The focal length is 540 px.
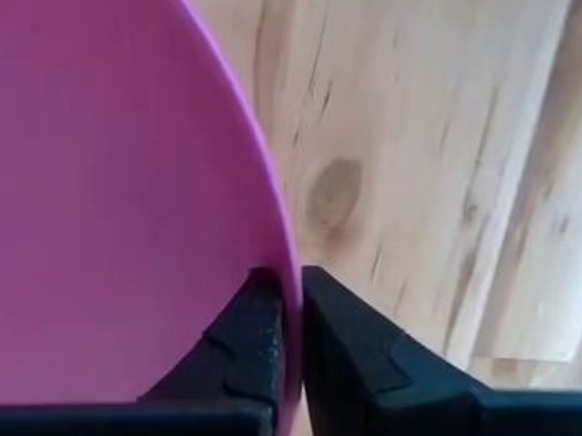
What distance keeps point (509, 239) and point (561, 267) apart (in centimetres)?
2.5

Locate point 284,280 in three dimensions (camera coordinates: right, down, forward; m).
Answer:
(-0.001, 0.011, 0.098)

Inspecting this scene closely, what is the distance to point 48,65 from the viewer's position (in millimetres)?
124

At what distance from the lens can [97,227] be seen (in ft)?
0.44

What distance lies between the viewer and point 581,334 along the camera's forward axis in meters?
0.23

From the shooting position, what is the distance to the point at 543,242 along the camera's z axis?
0.682 ft

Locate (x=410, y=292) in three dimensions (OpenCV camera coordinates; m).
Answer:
(0.044, 0.028, 0.206)

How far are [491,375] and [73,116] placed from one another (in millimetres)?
187

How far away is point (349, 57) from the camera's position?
173mm

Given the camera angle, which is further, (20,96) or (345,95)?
(345,95)

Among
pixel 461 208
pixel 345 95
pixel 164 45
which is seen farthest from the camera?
pixel 461 208

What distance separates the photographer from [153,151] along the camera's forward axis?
12.1 cm

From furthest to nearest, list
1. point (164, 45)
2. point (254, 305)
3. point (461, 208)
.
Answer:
point (461, 208) → point (164, 45) → point (254, 305)

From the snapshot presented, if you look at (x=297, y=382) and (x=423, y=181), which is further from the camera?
(x=423, y=181)

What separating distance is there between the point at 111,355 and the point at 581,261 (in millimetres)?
174

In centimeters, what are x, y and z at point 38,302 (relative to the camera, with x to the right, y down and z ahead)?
(-7.0, 2.4, 14.4)

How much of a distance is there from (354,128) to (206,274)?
0.08 metres

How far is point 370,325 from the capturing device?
8.0 centimetres

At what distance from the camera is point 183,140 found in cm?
11.6

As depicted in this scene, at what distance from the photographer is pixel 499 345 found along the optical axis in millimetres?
221

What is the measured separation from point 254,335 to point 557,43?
16.1 cm

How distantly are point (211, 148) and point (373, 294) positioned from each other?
0.11 meters

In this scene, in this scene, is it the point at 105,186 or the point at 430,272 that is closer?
the point at 105,186
